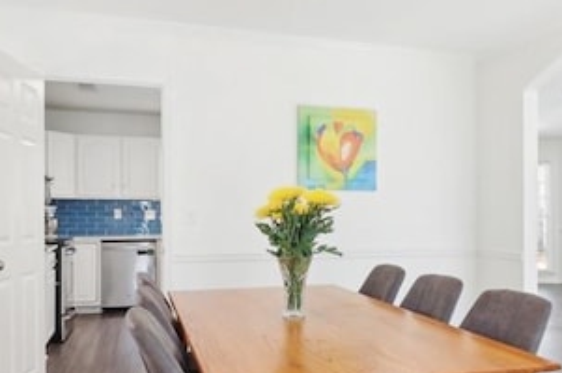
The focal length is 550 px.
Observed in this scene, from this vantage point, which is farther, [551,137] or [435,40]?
[551,137]

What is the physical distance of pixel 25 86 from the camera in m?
3.53

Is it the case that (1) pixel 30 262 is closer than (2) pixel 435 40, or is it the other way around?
(1) pixel 30 262

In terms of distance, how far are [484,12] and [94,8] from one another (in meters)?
2.58

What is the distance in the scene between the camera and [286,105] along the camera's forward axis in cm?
432

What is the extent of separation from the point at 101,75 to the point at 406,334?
295cm

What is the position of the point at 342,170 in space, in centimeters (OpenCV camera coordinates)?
(51, -12, 439)

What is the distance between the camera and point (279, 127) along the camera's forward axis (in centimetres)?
430

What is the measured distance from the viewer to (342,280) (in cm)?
438

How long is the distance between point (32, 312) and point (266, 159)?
1897 millimetres

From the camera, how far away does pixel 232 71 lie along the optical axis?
13.9 ft

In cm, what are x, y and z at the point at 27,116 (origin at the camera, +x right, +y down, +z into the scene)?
(-154, -41, 354)

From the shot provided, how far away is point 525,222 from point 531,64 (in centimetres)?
121

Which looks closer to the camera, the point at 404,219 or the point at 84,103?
the point at 404,219

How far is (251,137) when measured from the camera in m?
4.23

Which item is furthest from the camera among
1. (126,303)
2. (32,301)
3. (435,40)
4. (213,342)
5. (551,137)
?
(551,137)

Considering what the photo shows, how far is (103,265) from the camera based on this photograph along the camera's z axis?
683 cm

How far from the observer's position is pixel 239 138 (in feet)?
13.8

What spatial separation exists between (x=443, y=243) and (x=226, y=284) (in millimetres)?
1889

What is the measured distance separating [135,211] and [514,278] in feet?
16.4

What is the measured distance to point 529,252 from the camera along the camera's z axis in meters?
4.08

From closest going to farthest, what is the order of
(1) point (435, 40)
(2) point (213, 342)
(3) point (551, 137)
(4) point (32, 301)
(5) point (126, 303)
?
(2) point (213, 342), (4) point (32, 301), (1) point (435, 40), (5) point (126, 303), (3) point (551, 137)

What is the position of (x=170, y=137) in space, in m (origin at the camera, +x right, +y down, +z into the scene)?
(-0.78, -0.35, 4.08)
